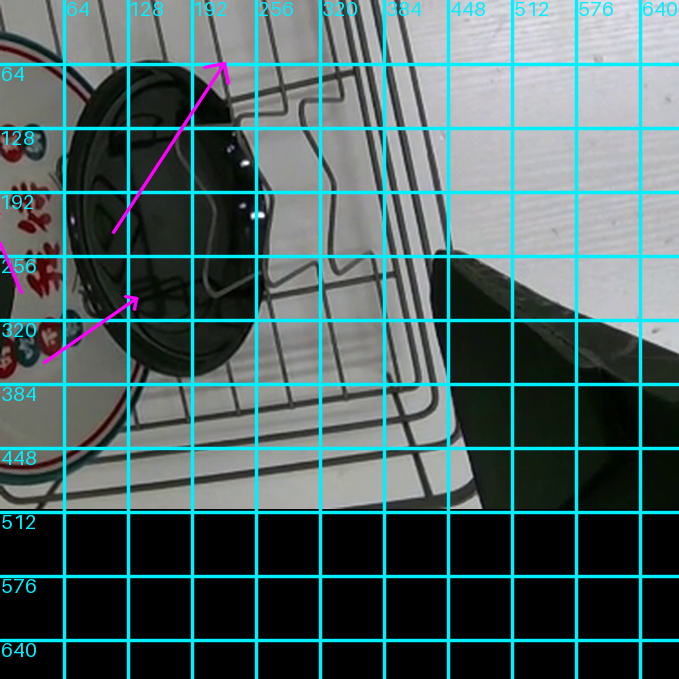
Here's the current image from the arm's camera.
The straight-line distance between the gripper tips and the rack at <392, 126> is 26.5cm.
